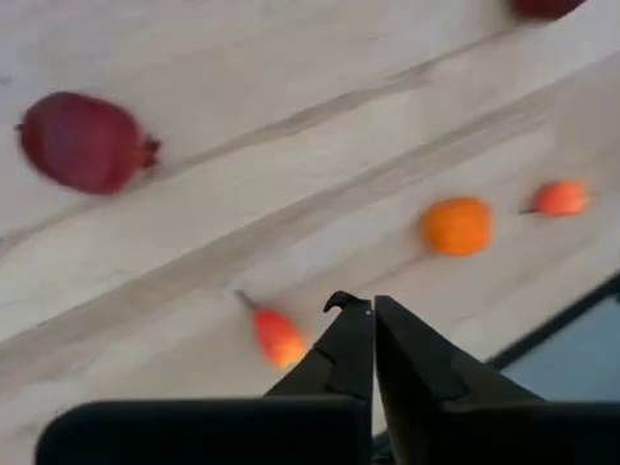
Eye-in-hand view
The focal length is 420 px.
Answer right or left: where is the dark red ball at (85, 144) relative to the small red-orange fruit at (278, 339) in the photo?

left

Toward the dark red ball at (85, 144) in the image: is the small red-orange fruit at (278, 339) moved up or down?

up

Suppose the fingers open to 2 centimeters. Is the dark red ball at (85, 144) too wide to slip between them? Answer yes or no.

Yes.

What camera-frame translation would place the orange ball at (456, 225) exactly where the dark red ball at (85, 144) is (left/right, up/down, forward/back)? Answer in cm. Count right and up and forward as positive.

-18.0, +3.0, -10.1

